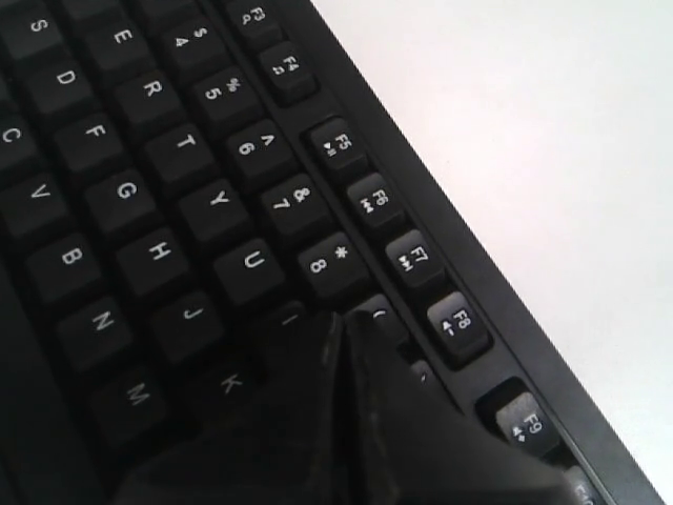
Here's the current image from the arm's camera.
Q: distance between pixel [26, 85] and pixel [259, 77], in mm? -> 62 millimetres
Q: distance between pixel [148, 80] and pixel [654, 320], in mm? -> 168 millimetres
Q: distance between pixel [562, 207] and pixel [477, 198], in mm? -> 28 millimetres
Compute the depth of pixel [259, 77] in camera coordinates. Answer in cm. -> 15.1 centimetres
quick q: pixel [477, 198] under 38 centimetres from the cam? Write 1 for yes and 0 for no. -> 1
